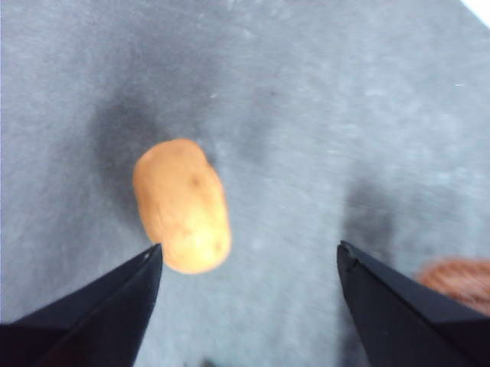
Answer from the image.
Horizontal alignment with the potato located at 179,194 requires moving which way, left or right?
left
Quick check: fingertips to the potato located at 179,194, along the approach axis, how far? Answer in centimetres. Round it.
9
